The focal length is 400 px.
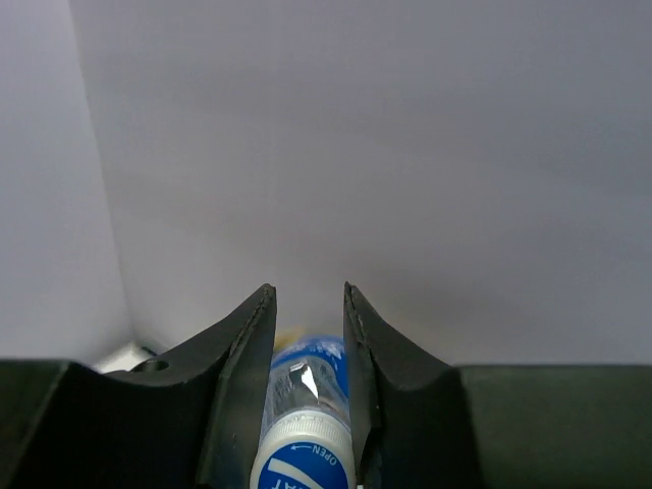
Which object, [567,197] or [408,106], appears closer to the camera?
[567,197]

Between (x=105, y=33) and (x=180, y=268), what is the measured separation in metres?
0.38

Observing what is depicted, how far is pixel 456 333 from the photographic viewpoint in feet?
1.47

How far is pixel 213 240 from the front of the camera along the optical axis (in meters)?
0.63

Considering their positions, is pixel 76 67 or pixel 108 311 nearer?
pixel 76 67

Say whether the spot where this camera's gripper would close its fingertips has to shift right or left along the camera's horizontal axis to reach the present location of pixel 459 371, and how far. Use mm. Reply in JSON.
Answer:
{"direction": "right", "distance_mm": 17}

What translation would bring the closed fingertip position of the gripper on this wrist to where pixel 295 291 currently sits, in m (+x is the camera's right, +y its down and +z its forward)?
(-0.037, 0.042, 0.418)

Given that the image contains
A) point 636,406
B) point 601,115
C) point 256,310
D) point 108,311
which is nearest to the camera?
point 636,406

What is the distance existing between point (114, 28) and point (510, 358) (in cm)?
67.9

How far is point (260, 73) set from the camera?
465 millimetres

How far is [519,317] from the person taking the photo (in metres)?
0.40

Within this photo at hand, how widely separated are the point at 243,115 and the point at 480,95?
28.6 centimetres

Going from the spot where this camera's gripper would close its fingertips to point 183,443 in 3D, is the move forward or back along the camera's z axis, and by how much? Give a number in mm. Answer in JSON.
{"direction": "back", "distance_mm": 90}

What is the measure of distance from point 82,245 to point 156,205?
177 millimetres

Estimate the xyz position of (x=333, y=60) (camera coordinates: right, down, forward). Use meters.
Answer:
(0.008, -0.197, 0.411)

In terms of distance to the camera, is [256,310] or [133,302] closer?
[256,310]

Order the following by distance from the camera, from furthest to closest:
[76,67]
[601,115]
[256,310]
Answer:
[76,67], [601,115], [256,310]

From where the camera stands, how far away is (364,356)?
0.280 feet

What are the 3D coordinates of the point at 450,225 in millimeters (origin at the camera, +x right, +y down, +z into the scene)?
(128, -26, 409)

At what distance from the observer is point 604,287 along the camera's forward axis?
351 millimetres

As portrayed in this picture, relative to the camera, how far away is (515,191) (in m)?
0.36

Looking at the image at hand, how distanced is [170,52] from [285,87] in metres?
0.19

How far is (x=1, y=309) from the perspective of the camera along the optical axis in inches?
25.28

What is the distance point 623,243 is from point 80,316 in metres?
0.85

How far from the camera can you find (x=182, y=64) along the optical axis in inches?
20.61

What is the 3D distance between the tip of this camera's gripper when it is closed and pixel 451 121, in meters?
0.29

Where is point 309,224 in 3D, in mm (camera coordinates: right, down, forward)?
(-22, -33, 510)
